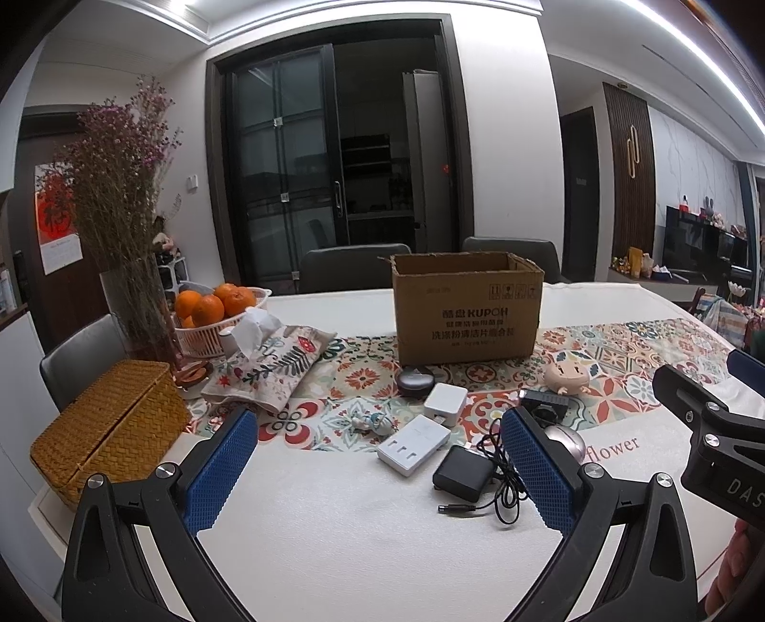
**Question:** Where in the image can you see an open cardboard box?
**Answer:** (x=466, y=311)

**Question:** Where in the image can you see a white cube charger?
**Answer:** (x=446, y=402)

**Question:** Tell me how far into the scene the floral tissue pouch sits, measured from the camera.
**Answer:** The range from the camera to the floral tissue pouch is 38.8 cm.

